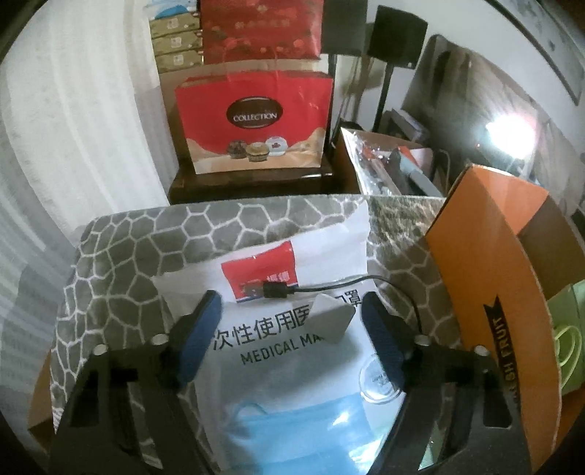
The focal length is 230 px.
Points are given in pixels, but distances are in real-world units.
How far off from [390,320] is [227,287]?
0.321 feet

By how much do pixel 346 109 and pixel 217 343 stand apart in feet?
3.364

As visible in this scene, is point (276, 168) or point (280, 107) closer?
point (280, 107)

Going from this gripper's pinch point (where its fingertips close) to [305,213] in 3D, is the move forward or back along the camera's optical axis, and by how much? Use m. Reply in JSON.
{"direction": "forward", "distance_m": 0.082}

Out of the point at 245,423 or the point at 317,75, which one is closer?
the point at 245,423

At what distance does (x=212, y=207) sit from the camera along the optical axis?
0.213 metres

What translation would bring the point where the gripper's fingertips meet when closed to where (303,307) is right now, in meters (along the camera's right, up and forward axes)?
(0.008, -0.010, 0.004)

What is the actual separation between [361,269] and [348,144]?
468mm

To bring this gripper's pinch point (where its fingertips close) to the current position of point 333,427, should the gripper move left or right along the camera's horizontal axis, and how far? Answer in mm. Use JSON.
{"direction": "right", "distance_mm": 25}

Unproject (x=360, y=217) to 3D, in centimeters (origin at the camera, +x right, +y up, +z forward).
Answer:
(4.5, 1.2, 13.9)

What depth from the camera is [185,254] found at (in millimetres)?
181

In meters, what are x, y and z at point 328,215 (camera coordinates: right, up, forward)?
(0.036, 0.019, 0.213)

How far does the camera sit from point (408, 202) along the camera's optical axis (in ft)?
0.759

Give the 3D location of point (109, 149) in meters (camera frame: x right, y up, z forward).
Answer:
(-0.290, 0.138, 0.256)

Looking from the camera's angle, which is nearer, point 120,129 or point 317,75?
point 120,129

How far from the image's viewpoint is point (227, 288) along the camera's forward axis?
13.8cm

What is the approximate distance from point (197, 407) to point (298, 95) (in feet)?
1.655

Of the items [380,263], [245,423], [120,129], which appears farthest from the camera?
[120,129]

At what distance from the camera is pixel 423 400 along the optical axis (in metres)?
0.043

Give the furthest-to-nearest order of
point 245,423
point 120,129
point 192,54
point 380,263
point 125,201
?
point 192,54
point 125,201
point 120,129
point 380,263
point 245,423

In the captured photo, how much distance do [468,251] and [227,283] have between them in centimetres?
18.3

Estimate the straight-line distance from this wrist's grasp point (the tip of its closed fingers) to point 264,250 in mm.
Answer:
30

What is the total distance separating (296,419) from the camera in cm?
9.6

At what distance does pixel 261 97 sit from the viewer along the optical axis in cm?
39.4

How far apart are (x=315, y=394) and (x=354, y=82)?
102.0cm

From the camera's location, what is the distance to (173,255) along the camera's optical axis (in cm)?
17.9

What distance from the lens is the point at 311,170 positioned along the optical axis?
560mm
